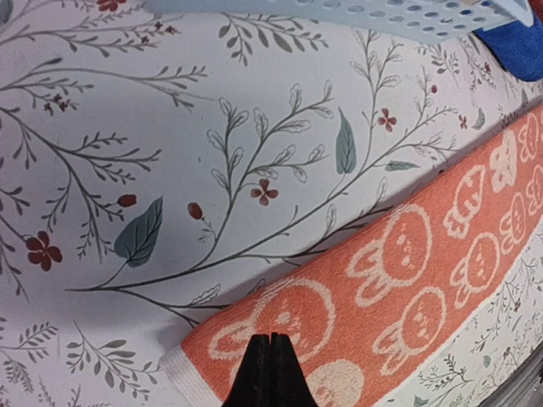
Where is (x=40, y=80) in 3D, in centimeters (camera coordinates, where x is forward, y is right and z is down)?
(10.0, -10.9, -5.7)

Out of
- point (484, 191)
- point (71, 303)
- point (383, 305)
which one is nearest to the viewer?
point (71, 303)

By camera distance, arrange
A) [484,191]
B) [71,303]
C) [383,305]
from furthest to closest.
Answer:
[484,191]
[383,305]
[71,303]

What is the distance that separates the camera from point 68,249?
0.353 ft

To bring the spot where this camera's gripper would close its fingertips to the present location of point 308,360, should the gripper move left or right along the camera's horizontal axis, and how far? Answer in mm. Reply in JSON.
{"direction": "right", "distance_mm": 21}

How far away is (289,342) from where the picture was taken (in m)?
0.085

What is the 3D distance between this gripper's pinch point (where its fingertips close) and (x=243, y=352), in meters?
0.039

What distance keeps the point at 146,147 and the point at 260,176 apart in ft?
0.176

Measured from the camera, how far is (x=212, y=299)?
0.128m

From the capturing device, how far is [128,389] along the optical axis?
11.5 cm

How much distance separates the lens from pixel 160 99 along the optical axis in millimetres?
119

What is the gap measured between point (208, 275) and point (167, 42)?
0.112m

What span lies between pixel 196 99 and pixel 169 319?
0.337 ft

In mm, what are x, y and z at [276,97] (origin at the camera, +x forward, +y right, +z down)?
(136, 4, -50)

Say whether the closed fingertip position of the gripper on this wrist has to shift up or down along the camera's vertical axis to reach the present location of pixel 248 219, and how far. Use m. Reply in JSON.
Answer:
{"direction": "up", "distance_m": 0.043}

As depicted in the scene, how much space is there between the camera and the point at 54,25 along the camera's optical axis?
100mm

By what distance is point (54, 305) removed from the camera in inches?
4.12

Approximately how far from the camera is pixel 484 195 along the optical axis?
0.592 ft

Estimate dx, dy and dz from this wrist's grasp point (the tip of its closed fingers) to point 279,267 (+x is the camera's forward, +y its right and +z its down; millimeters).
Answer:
(44, 5, -19)

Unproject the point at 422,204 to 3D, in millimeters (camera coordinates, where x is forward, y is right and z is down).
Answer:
(158, 93, 3)

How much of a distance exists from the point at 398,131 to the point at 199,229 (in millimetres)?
126

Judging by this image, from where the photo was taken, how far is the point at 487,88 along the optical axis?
0.197 meters

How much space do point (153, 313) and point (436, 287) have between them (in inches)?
6.77

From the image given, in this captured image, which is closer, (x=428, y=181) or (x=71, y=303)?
(x=71, y=303)

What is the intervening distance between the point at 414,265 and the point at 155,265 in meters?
0.144

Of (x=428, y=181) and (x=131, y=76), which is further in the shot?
(x=428, y=181)

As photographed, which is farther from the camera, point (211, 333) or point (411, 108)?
point (411, 108)
